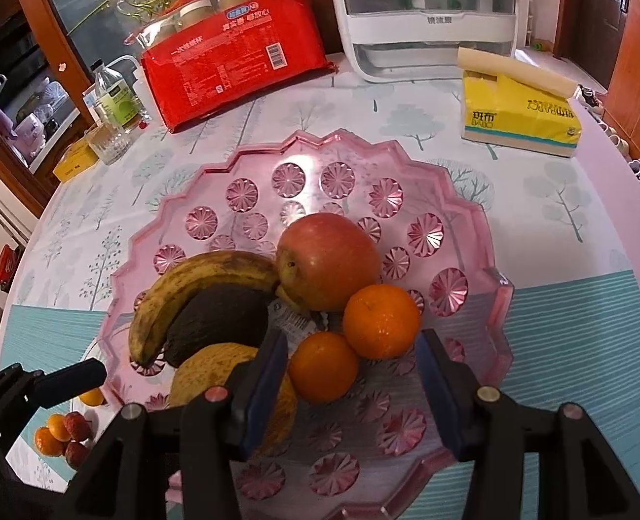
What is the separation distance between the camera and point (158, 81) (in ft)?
1.226

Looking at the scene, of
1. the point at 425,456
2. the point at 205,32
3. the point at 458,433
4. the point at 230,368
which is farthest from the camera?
the point at 205,32

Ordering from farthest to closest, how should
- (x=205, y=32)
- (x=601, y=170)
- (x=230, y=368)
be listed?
1. (x=205, y=32)
2. (x=601, y=170)
3. (x=230, y=368)

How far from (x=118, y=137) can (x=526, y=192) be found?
682 millimetres

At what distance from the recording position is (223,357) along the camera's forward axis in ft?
0.471

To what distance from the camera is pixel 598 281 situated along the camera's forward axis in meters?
0.171

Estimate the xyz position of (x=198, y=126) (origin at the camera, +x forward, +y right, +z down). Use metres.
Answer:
(0.446, -0.211, -0.223)

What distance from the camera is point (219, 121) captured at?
43.0cm

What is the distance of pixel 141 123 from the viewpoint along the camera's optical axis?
0.523 metres

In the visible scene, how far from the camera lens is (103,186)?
17.62 inches

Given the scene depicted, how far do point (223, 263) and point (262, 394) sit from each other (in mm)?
150

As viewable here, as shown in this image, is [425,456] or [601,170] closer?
[425,456]

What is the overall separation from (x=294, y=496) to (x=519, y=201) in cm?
28.8

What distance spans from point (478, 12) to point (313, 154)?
31.0cm

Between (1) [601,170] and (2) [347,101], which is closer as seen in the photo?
(1) [601,170]

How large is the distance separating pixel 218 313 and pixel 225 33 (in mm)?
417

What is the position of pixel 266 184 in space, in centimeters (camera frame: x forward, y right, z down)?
(25.1, -4.7, -6.4)

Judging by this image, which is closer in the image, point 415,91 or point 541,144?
point 541,144

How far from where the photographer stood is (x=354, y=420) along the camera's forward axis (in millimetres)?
160

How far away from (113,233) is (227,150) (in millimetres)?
203

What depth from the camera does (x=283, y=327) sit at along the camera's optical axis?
0.729ft

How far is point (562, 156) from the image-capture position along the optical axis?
24.2 centimetres

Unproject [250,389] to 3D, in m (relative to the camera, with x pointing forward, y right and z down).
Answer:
(0.082, -0.021, 0.038)
